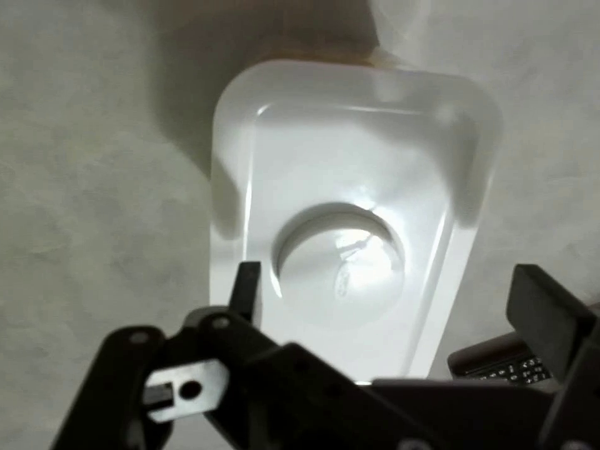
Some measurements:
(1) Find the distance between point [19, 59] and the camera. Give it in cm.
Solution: 29.6
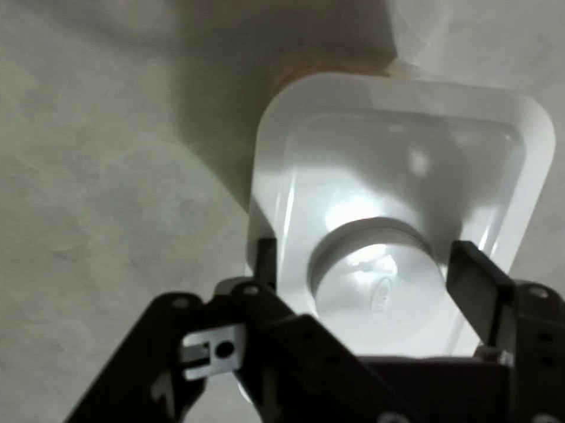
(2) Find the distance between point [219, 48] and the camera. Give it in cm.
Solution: 28.4
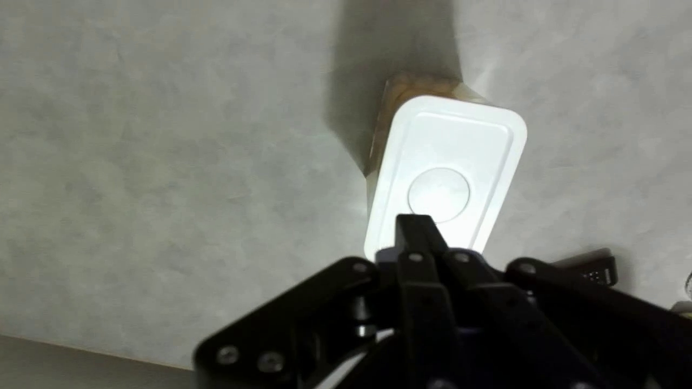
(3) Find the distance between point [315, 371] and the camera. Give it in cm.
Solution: 10.3
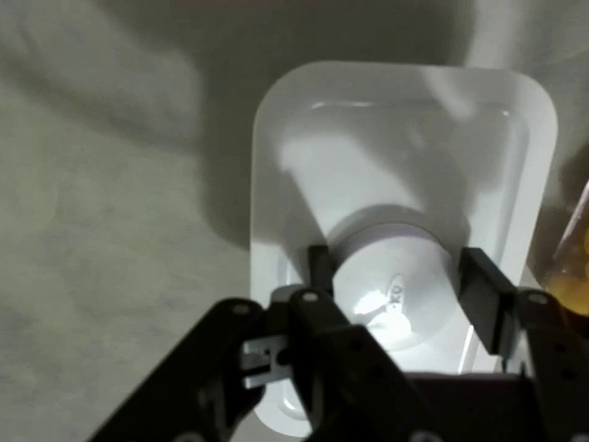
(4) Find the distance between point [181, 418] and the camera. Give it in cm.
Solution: 8.3
